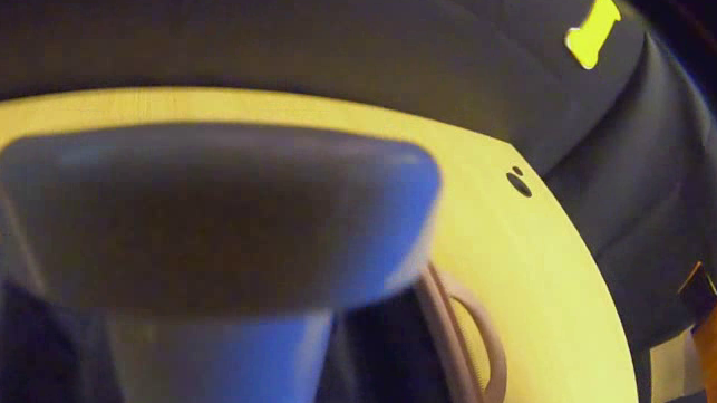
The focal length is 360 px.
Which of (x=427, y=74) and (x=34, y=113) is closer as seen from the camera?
(x=34, y=113)

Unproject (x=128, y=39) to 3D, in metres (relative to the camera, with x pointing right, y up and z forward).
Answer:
(-0.173, 0.179, 0.241)

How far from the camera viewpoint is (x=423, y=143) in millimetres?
510

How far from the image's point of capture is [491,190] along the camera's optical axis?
0.550 m

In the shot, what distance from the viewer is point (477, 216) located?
0.477 m

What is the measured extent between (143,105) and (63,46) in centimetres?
11.5

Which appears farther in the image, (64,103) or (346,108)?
(346,108)

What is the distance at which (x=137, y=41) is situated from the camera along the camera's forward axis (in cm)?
24.9

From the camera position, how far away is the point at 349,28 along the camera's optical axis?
12.91 inches

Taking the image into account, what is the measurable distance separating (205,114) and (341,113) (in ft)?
0.571

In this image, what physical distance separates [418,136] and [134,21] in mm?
389

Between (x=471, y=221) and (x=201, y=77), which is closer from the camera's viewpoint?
(x=201, y=77)

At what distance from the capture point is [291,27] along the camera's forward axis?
0.997ft

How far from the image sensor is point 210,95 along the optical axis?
35.4cm

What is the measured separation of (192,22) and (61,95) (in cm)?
16.5

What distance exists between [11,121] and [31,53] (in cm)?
9.0

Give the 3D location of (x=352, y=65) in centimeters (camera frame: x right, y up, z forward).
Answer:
(0.8, 17.4, 38.1)

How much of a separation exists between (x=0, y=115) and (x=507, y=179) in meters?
0.721

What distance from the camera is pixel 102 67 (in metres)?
0.258

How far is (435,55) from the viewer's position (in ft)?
1.308

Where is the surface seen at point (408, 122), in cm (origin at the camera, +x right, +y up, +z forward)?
(8.1, 13.3, 51.8)
